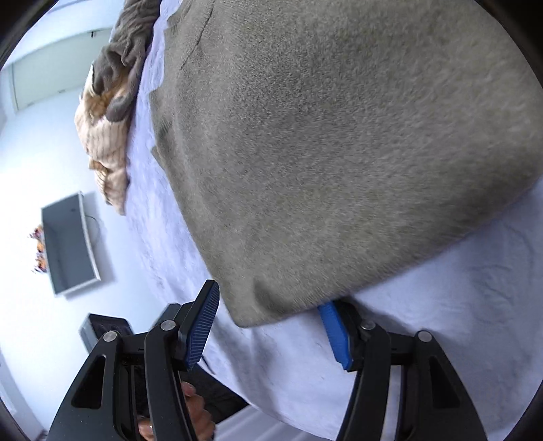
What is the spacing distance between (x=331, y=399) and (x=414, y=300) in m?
0.115

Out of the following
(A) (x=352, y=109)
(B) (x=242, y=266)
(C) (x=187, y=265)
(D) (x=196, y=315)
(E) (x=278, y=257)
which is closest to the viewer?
(A) (x=352, y=109)

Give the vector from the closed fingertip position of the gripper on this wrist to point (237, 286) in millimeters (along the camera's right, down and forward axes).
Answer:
(-23, 6, 21)

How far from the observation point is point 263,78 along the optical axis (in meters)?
0.078

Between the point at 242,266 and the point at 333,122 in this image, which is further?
the point at 242,266

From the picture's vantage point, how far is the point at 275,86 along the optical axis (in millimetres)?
76

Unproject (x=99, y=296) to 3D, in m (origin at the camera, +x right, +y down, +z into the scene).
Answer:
(-1.102, 0.439, 0.993)

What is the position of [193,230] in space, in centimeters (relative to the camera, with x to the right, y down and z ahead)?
(-6.6, 0.0, 18.2)

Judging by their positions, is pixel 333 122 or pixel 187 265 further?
pixel 187 265

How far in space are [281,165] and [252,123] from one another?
2.7cm

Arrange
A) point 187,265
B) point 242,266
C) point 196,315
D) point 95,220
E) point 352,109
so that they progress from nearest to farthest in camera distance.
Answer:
point 352,109 → point 196,315 → point 242,266 → point 187,265 → point 95,220

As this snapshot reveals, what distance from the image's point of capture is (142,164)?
1.074ft

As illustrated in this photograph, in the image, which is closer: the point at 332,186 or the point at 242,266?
the point at 332,186

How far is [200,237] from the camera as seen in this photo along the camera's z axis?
0.175 metres

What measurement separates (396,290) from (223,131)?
0.390 feet

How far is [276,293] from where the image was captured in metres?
0.118

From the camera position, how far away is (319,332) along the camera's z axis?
114 mm

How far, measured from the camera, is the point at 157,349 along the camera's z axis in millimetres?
60

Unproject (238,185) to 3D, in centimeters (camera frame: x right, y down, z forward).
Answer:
(-1.6, -2.5, 11.8)

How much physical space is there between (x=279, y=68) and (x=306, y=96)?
0.064ft

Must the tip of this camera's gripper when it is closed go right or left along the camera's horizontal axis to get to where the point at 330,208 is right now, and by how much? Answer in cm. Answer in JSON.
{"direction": "right", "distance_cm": 2.5}

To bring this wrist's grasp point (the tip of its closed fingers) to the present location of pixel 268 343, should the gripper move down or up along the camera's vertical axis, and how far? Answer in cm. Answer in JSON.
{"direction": "down", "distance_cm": 6.2}

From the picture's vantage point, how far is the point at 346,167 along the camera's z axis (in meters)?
0.072

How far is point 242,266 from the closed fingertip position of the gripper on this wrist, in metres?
0.024

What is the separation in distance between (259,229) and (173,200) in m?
0.175

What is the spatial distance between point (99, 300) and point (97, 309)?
0.069 metres

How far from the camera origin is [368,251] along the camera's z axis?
0.071 m
